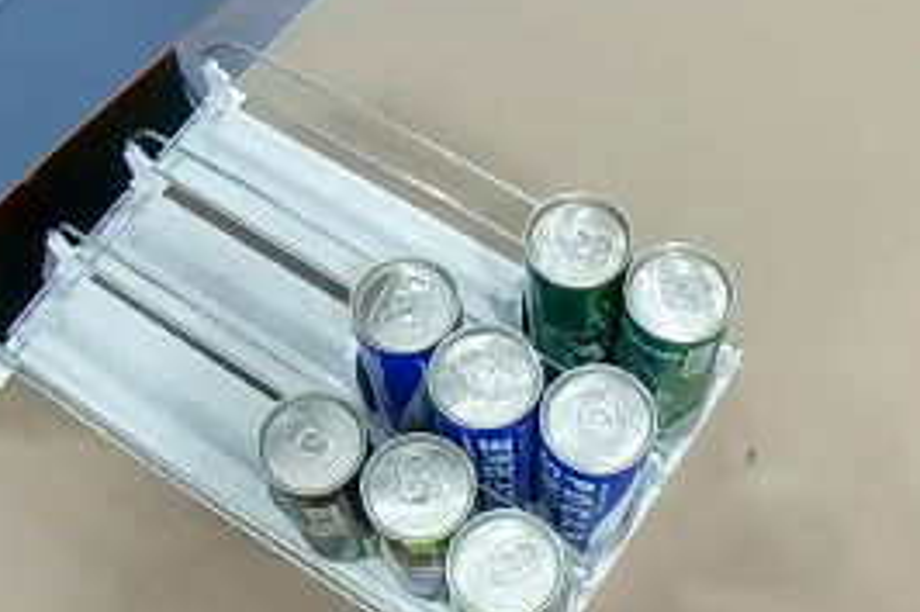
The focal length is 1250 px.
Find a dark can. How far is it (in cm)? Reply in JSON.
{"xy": [489, 378], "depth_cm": 55.3}
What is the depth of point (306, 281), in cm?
72.2
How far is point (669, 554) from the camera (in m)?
0.670
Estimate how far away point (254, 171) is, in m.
0.750
